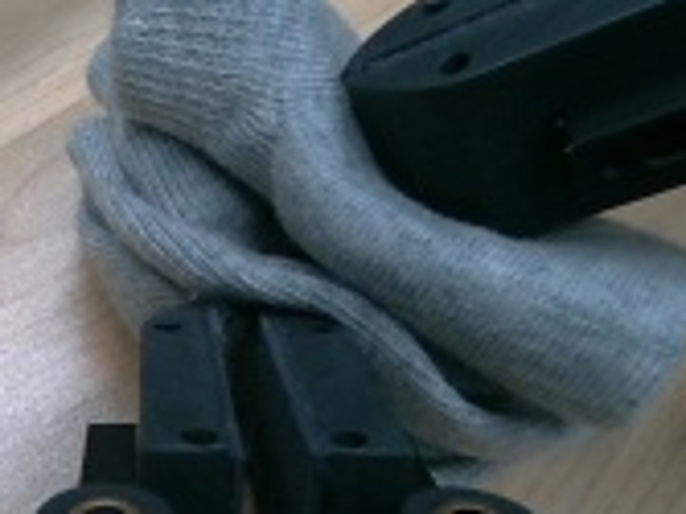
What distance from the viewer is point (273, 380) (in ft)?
0.268

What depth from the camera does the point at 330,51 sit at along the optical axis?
0.316 feet

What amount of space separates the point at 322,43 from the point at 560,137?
2.5cm

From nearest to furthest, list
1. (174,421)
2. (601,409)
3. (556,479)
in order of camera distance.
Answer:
(174,421), (601,409), (556,479)

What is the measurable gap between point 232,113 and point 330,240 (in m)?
0.016

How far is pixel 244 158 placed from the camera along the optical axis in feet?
0.297

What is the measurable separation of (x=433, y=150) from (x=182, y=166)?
26 mm

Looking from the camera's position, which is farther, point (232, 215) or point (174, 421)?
point (232, 215)

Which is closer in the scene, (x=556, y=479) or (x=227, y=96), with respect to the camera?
(x=227, y=96)

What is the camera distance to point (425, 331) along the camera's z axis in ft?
0.305

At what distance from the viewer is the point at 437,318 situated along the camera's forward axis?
9.4cm

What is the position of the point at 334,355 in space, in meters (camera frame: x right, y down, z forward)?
(-0.001, 0.009, 0.083)

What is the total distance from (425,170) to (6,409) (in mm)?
60

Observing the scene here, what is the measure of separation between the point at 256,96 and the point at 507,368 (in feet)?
0.122

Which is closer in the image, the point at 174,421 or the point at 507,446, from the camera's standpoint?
the point at 174,421

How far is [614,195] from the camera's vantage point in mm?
94

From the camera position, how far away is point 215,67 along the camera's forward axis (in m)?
0.087

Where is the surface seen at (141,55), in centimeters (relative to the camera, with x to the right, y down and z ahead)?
(-2.0, -2.0, 8.9)

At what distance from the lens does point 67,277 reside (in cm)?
12.3

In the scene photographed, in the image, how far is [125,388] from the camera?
4.54 inches

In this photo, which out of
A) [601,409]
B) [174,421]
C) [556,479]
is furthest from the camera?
[556,479]

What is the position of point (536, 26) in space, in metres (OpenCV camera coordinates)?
(0.017, -0.021, 0.092)
